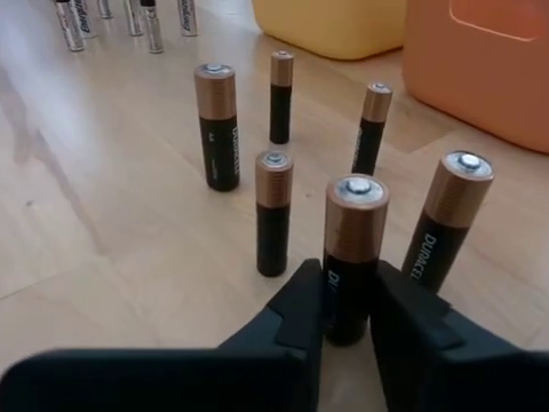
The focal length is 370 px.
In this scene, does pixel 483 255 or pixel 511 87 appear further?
pixel 511 87

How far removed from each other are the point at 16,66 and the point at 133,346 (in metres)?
0.230

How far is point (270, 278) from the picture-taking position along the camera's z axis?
122 mm

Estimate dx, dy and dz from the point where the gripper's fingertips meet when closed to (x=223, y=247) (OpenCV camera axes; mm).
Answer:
(-39, -4, 25)

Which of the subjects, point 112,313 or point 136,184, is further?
point 136,184

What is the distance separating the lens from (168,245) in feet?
0.436

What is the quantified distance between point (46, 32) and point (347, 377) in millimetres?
340

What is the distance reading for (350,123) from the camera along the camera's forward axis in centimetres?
20.9

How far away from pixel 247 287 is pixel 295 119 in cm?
11.9

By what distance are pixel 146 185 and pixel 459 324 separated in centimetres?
13.2

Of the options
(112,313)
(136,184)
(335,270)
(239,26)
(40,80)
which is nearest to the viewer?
(335,270)

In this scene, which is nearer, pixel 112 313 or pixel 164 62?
pixel 112 313

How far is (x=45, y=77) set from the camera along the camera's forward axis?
240 mm

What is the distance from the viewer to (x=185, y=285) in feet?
0.391

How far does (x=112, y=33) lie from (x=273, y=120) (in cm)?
21.1

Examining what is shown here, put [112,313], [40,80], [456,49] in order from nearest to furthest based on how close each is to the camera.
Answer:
1. [112,313]
2. [456,49]
3. [40,80]

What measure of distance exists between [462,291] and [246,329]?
0.281 feet

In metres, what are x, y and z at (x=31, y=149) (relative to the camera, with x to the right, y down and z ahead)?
(-0.109, -0.026, 0.178)

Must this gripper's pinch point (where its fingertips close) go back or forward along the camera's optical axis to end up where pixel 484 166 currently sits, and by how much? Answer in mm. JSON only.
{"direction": "back", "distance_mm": 19}

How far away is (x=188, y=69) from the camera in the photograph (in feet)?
0.859

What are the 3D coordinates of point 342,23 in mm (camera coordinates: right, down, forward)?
(49, -129, 259)

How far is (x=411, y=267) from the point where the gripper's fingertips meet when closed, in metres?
0.021

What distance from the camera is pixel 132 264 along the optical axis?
126 mm

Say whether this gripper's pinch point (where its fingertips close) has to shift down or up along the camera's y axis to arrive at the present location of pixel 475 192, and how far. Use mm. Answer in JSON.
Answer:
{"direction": "up", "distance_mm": 22}

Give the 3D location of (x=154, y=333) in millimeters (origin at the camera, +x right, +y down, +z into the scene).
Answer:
(-33, 36, 106)

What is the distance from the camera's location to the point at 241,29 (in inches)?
13.53

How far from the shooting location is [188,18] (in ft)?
1.017
